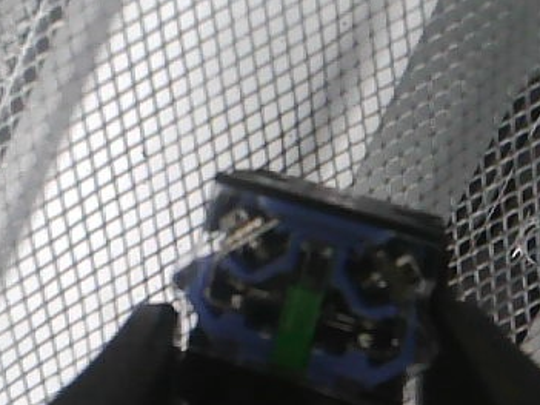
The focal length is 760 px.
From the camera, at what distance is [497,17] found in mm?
233

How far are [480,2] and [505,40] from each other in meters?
0.014

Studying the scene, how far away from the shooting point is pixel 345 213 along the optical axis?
0.100 meters

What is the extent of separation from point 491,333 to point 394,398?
0.015m

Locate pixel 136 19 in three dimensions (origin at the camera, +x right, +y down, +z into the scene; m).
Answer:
(-0.041, -0.056, 0.234)

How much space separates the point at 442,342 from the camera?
0.327ft

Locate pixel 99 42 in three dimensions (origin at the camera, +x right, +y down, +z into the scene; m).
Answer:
(-0.052, -0.049, 0.233)

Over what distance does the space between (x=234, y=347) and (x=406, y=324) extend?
23 mm

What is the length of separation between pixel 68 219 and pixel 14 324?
38 mm

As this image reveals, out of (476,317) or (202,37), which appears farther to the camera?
(202,37)

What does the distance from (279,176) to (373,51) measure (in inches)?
5.28

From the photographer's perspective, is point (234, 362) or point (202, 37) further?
point (202, 37)

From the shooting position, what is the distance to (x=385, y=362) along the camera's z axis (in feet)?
0.325

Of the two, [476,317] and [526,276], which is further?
[526,276]

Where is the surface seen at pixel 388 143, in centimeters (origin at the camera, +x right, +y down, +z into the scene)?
(3.8, -1.9, 24.0)

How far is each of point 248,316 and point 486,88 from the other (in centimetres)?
16.2

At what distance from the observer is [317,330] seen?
0.099 m

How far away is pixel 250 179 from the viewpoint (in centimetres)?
10.4

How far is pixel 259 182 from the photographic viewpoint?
4.08 inches

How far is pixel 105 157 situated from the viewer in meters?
0.238

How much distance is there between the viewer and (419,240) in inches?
3.91
